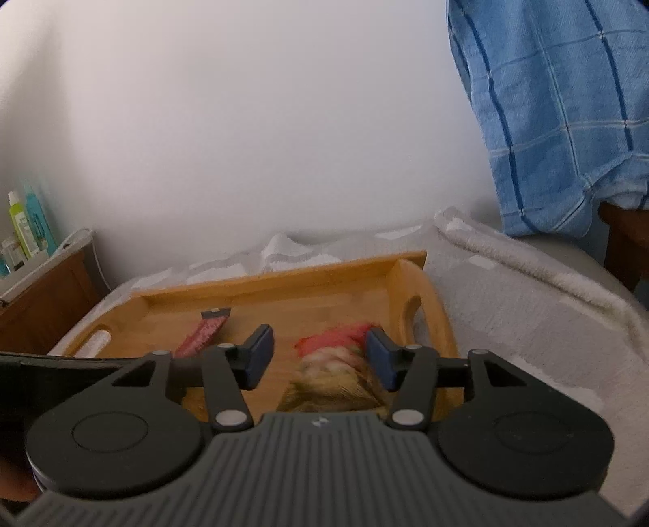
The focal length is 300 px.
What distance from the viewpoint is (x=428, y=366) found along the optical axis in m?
0.081

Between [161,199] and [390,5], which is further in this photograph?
[161,199]

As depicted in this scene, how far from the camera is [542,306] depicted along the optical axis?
200mm

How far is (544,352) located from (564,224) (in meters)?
0.211

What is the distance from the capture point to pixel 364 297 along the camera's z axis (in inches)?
10.42

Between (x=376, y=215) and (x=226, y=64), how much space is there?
0.349 metres

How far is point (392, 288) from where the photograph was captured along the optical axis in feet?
0.848

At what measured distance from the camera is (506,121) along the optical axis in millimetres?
296

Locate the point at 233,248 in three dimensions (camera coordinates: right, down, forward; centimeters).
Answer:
(-16.1, -1.9, 54.2)

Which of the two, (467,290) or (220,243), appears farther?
(220,243)

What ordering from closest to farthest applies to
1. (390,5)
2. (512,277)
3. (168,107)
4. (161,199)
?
(512,277) < (390,5) < (168,107) < (161,199)

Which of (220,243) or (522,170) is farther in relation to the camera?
(220,243)

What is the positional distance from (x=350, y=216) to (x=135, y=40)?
532mm

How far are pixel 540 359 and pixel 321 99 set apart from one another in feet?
1.377

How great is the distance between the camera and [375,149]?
42.9 centimetres

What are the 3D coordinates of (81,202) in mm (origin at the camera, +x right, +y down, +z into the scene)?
(-569, -133, 547)

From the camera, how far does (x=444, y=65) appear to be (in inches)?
13.57

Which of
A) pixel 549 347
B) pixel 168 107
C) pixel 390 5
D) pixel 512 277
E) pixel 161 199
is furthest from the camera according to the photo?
pixel 161 199

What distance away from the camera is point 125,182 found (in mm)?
511

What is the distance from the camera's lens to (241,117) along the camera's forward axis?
0.434 metres

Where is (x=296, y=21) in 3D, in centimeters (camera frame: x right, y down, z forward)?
(-3.6, -35.4, 34.8)

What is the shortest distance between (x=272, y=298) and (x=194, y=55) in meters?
0.422

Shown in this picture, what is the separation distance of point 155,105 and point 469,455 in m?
0.597
